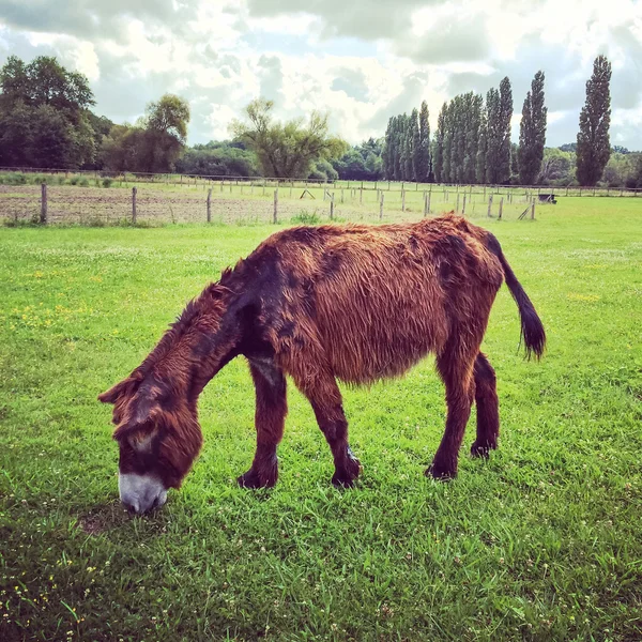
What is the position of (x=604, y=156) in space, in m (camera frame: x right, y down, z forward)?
(31.51, -18.29, 55.00)

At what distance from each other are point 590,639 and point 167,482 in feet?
8.09

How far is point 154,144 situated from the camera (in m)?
47.8

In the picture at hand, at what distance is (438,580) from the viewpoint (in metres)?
2.88

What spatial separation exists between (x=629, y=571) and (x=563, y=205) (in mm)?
43188

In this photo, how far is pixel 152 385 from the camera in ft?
9.57

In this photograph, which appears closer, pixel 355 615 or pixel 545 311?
pixel 355 615

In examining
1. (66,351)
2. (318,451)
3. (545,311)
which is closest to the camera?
(318,451)

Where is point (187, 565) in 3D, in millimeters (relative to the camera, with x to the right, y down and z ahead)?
(-810, 1487, 3004)

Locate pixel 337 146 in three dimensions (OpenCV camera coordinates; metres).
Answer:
(2.08, -21.97, 62.03)

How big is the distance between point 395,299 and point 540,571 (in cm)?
197

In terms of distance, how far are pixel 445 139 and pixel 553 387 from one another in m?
73.6

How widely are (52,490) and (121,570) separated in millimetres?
1028

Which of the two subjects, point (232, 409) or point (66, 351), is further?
point (66, 351)

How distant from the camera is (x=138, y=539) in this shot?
321 centimetres

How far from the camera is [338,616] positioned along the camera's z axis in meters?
2.67

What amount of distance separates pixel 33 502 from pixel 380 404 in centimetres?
314

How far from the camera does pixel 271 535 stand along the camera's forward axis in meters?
3.26

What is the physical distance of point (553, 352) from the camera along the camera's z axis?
6566 mm

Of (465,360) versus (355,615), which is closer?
(355,615)

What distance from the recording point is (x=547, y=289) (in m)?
9.57

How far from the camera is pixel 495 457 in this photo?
4.17 meters

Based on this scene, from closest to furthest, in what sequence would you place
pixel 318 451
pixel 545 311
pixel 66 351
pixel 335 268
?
pixel 335 268, pixel 318 451, pixel 66 351, pixel 545 311
